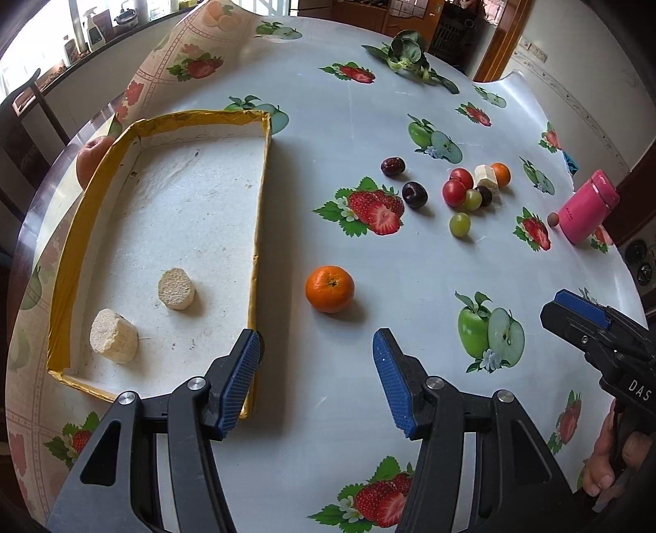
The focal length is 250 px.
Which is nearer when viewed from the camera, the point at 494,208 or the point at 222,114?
the point at 222,114

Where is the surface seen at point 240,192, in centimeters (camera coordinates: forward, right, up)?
(23.5, -7.4, 7.6)

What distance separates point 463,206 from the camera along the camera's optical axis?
259 mm

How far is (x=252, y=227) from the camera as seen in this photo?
8.59 inches

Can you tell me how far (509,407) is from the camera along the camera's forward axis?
0.06 m

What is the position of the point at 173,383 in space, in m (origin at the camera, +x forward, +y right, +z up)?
(0.158, -0.109, -0.088)

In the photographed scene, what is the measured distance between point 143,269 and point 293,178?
174 mm

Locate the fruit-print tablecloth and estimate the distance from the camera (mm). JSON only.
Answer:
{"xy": [328, 172], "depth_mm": 258}

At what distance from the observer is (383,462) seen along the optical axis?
143 millimetres

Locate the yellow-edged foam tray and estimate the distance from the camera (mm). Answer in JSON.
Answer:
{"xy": [198, 219], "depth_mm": 219}

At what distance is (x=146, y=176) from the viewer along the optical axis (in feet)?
0.77

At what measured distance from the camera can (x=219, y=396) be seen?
0.07 m

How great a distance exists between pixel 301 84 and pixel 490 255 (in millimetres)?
337

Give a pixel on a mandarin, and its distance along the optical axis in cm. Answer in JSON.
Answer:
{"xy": [329, 288], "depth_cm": 17.6}

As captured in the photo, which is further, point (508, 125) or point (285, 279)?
point (508, 125)

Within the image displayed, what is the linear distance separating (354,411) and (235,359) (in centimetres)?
11.5

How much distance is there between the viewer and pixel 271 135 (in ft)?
0.89

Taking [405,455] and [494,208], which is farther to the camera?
[494,208]

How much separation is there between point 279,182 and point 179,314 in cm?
16.0

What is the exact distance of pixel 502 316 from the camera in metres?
0.20
